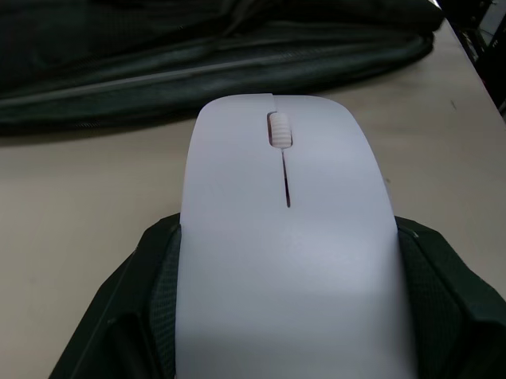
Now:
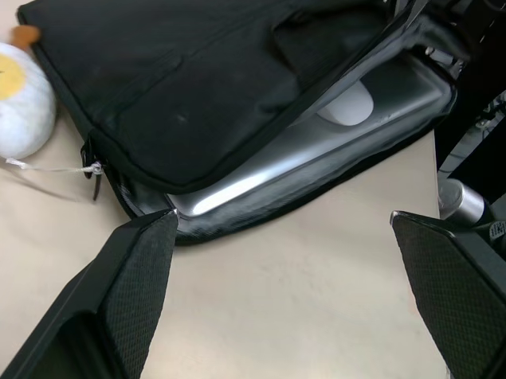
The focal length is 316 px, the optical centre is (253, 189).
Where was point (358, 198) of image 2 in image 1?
hidden
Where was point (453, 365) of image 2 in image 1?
on the gripper
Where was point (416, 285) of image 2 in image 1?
on the gripper
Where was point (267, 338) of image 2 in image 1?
out of view
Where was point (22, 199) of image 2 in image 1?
out of view
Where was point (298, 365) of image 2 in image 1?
out of view
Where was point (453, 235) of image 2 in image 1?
on the gripper
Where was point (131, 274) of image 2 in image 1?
on the gripper
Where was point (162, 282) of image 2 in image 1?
on the gripper
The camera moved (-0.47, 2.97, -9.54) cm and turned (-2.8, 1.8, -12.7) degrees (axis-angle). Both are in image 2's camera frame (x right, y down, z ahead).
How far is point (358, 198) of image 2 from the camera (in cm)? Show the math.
In image 1: hidden, so can't triangulate
Depth ≈ 27.0 cm
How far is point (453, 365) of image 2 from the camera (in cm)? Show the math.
In image 1: it moves with the camera, so can't triangulate
Depth ≈ 7.0 cm
